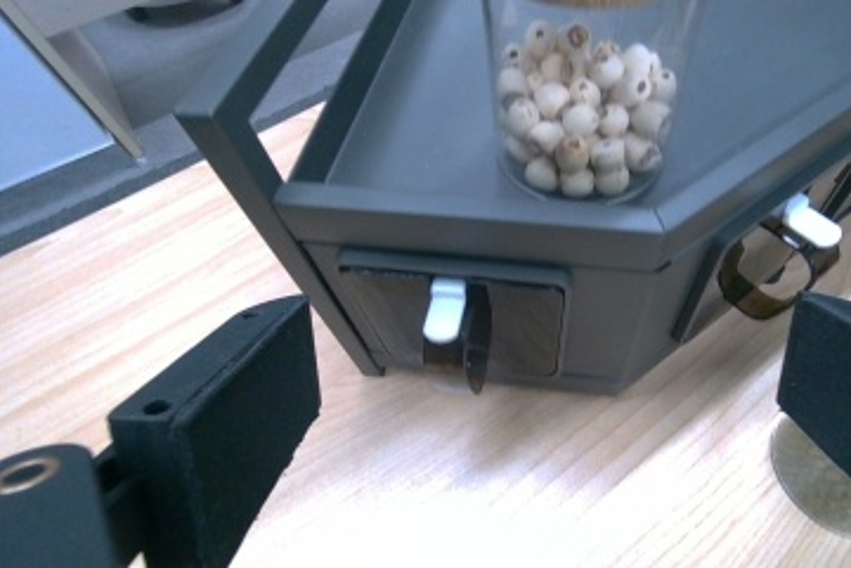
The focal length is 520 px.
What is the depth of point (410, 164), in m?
0.19
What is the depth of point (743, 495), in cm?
22.2
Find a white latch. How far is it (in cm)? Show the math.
Pixel: (440, 330)
Endpoints: (440, 341), (451, 278)
Size in pixels = √((451 − 440)² + (341 − 278)²) = 64 px
Real size ≈ 2.2 cm
Distance = focal length × real size ÷ size in pixels = 520 × 2.2 ÷ 64 = 17.9 cm
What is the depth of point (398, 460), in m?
0.24
